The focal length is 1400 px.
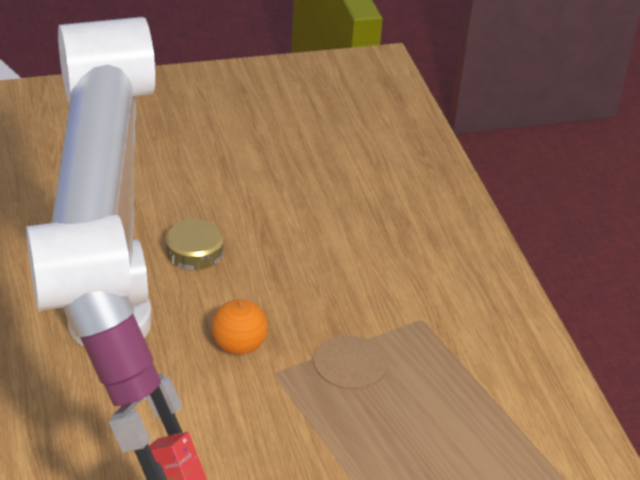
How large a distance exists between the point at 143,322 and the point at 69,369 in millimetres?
118

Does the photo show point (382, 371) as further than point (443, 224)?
No

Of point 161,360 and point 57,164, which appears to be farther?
point 57,164

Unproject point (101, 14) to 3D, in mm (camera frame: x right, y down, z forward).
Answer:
(-647, -668, 4135)

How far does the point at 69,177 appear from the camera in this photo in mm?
1466

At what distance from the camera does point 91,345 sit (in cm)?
144.6

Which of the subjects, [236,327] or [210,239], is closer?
[236,327]

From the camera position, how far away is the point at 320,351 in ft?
6.31

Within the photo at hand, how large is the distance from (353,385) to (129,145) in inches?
18.29

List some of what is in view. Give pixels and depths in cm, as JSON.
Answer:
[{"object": "can", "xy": [194, 244], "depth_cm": 203.5}]

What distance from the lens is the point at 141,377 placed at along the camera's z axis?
1459 mm

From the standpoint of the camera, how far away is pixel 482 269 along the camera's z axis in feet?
6.84

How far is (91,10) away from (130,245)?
247.1 cm

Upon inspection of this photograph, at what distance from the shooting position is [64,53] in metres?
1.54

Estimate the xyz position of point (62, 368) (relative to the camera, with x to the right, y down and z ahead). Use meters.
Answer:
(-0.346, 0.173, 1.875)

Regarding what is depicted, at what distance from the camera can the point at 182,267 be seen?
2.04m

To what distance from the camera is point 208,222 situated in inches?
81.72

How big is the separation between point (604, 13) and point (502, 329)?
185.9cm
